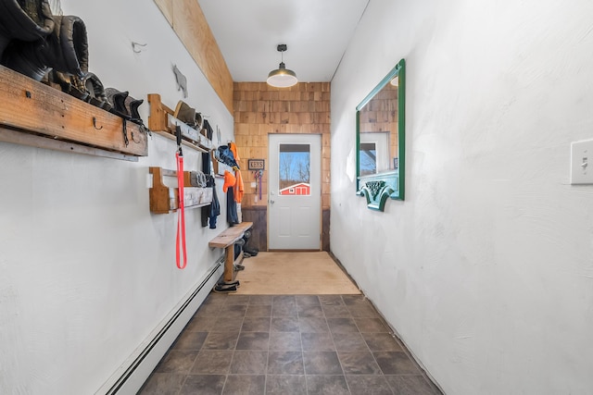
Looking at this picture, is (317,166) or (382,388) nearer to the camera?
(382,388)

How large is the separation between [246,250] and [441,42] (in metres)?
3.73

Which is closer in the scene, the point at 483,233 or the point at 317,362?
the point at 483,233

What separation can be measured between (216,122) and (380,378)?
3084 mm

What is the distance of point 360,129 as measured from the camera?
2807 millimetres

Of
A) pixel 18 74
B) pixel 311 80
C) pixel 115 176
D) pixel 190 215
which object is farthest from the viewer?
pixel 311 80

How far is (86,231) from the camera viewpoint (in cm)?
110

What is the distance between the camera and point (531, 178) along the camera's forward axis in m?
0.92

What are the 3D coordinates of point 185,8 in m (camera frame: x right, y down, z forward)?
(-0.94, -1.60, 2.25)

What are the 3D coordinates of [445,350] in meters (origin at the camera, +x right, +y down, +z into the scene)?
(0.77, 0.79, 1.37)

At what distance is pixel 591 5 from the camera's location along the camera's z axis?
0.75m

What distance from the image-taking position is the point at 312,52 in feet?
11.7

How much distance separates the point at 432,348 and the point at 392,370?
292 millimetres

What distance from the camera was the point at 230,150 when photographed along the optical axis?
139 inches

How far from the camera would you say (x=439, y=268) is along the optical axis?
143cm

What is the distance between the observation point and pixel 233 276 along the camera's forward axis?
3.23 m

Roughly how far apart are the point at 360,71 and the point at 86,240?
9.15ft

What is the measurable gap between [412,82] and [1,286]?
213 centimetres

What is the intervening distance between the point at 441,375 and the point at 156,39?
104 inches

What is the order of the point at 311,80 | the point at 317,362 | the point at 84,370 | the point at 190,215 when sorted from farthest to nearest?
the point at 311,80, the point at 190,215, the point at 317,362, the point at 84,370

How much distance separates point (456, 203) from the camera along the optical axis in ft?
4.26

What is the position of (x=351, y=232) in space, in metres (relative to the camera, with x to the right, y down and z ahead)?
(0.67, 0.43, 3.22)

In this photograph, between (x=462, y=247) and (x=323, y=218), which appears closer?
(x=462, y=247)
